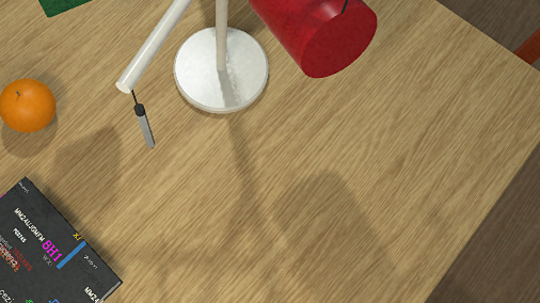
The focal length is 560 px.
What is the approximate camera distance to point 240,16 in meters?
0.74

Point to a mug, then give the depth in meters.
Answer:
(311,12), 0.436 meters

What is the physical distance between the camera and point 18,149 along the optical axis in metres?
0.65

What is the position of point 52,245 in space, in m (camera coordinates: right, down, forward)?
(-0.236, 0.102, 0.596)

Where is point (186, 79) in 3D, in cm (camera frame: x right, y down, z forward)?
(-10.4, -9.0, 68.4)

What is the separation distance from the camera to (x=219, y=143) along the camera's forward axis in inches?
26.62

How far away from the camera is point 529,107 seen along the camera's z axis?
72.9 cm

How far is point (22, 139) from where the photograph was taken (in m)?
0.66

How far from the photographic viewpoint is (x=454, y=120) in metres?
0.71

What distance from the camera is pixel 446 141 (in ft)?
2.31

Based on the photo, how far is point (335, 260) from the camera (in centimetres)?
64.4
